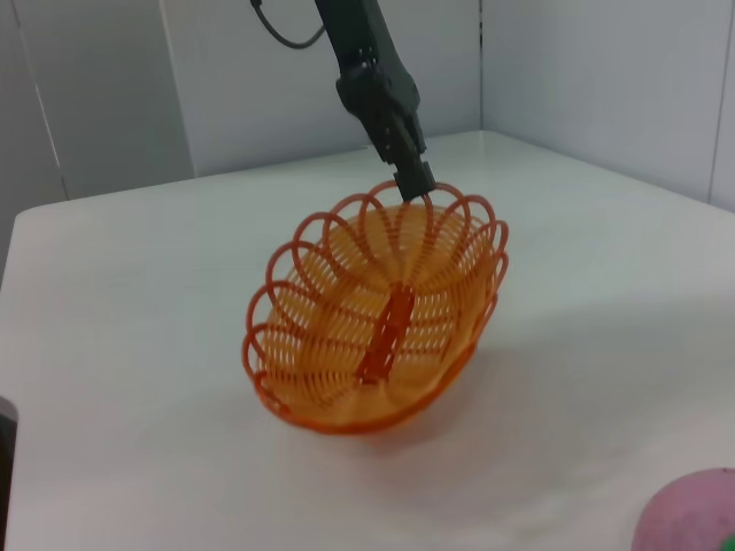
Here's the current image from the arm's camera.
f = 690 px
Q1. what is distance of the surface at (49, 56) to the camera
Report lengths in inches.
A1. Maybe 39.3 inches.

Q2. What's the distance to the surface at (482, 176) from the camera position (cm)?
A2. The camera is 76.8 centimeters from the surface at (482, 176).

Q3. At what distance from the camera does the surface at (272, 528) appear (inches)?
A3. 11.9 inches or so.

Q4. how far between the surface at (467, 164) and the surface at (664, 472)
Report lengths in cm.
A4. About 54.9 centimeters.

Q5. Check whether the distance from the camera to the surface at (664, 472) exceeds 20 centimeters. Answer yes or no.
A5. yes

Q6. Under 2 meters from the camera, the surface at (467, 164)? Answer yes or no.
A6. yes

